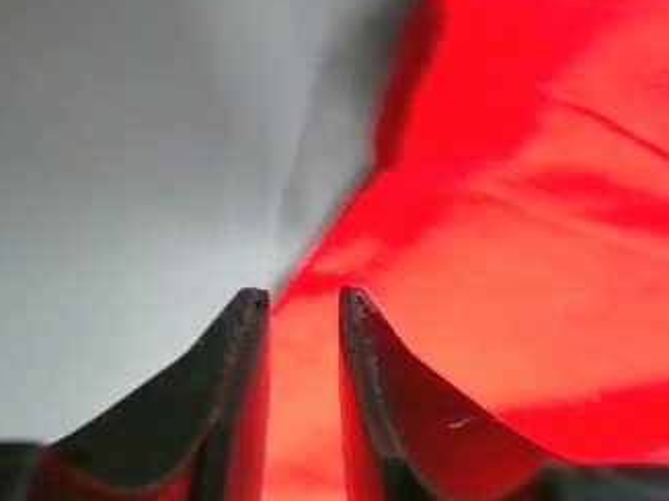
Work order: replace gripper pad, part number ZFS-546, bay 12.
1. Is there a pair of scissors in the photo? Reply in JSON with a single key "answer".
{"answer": "no"}
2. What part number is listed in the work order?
ZFS-546
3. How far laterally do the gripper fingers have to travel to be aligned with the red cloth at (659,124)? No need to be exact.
0.07 m to the right
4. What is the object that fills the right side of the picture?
A piece of fabric
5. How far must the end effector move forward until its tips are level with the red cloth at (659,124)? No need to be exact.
0.03 m
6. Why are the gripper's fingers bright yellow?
The gripper's fingers are not bright yellow; they are dark.
